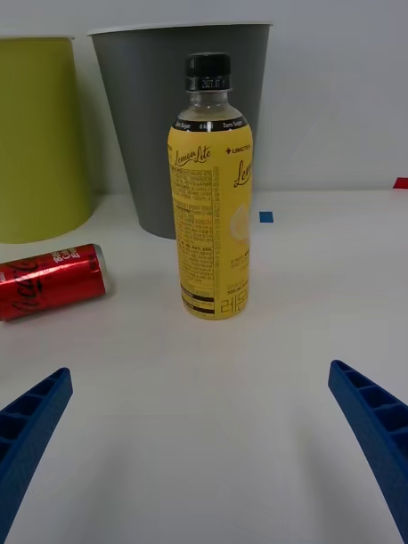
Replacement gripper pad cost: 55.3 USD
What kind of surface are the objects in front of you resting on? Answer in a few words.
A smooth white surface
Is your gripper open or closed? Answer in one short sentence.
My gripper is open.
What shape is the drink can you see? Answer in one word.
Cylindrical
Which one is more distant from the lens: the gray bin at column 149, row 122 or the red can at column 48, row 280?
the gray bin
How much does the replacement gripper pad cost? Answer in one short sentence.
The replacement gripper pad costs 55.3 USD.
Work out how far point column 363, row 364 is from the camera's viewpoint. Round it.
I'd say 27 cm.
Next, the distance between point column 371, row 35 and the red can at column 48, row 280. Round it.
My estimate is 50 cm.
